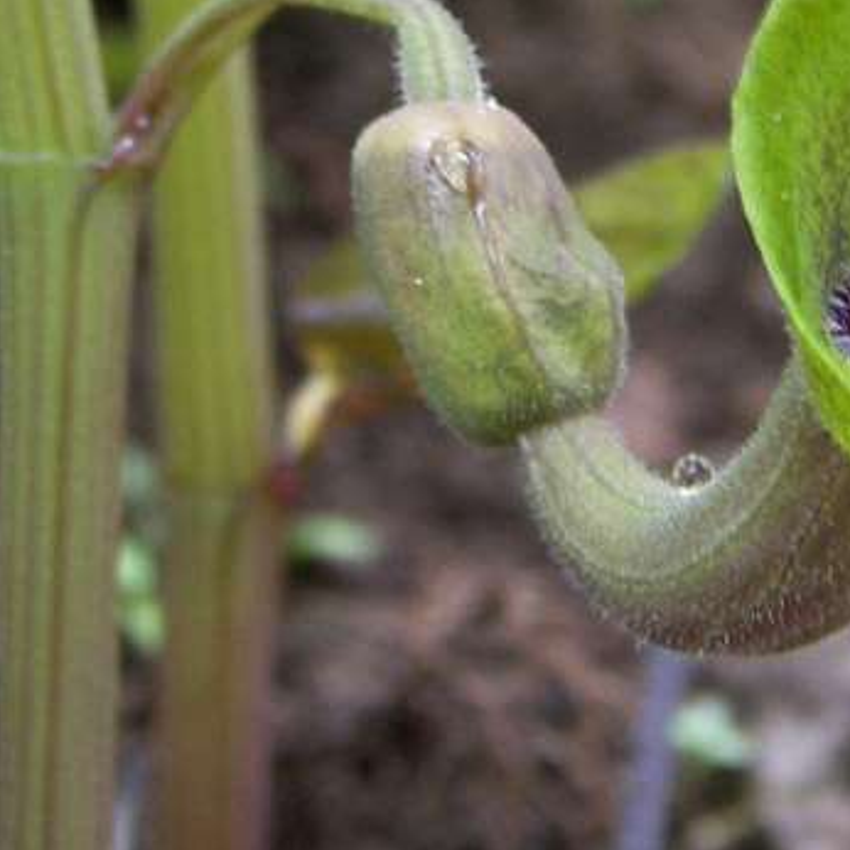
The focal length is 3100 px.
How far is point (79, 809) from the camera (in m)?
0.12
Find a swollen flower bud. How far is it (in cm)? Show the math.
Position in the image: (487, 271)
Opposite edges: (409, 104), (558, 421)
Size in pixels = √((558 - 409)² + (421 - 104)²) = 350 px
Physical size ≈ 1.2 cm
Distance = focal length · physical size / size in pixels = 3100 · 1.2 / 350 = 10.6 cm
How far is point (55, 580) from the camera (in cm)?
12.1
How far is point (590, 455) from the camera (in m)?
0.11
